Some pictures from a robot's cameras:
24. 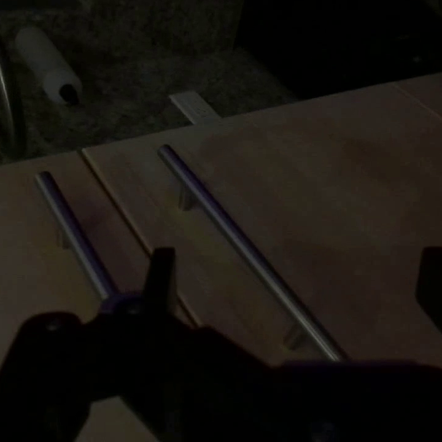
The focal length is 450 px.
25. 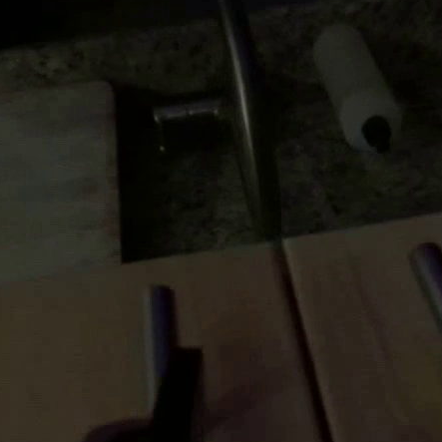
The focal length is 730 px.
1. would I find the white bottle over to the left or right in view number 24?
Left
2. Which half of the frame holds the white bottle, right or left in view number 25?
Right
